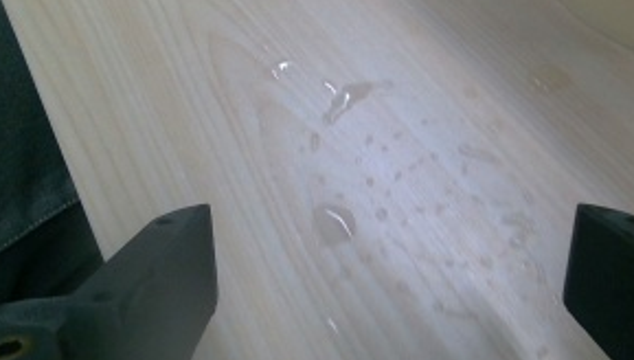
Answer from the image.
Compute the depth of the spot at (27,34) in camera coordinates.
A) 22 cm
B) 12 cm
A)
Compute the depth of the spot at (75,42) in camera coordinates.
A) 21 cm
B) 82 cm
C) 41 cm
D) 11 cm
A)
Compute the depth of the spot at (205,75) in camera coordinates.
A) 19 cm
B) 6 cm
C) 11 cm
A)
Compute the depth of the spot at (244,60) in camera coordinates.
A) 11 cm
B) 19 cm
B)
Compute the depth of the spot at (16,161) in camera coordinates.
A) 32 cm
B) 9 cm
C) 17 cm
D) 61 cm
A)
